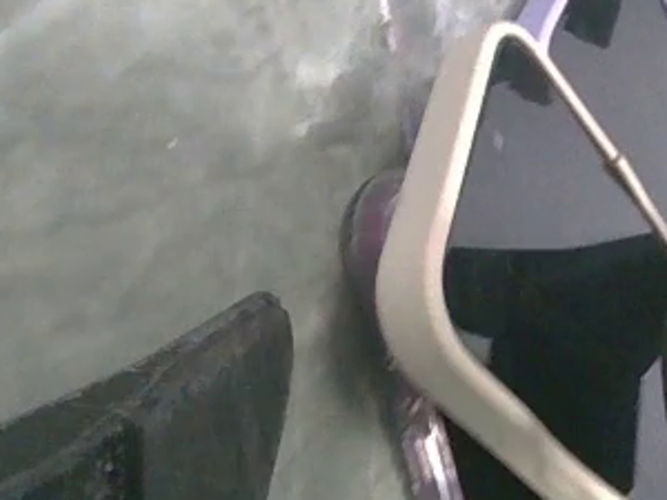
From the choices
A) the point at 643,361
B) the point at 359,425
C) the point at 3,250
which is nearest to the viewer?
the point at 3,250

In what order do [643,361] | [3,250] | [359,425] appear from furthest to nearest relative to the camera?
[643,361] → [359,425] → [3,250]

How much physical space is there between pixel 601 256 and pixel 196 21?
95 millimetres

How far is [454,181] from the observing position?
15.1cm

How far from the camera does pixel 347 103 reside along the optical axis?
0.177 metres

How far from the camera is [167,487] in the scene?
4.11 inches

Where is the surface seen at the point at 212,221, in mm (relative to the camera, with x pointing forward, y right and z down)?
(153, -18, -5)

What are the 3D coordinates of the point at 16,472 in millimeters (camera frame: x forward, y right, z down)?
(83, -25, 18)

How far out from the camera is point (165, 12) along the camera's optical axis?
0.149 m

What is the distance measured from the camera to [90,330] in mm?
137

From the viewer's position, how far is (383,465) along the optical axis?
17.6 cm

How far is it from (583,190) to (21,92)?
11.5 cm

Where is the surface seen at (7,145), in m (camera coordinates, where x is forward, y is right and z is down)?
(0.130, -0.040, -0.014)

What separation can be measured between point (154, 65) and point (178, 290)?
33mm

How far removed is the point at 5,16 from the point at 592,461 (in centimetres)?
12.4

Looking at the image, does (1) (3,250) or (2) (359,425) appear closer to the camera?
(1) (3,250)

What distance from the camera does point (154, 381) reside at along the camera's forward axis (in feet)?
0.349

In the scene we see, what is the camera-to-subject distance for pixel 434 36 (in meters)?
0.199

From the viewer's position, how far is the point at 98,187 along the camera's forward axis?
5.48 inches

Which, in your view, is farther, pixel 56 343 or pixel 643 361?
pixel 643 361

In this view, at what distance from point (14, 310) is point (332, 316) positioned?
5.7 cm

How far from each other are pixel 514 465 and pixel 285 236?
2.09 inches
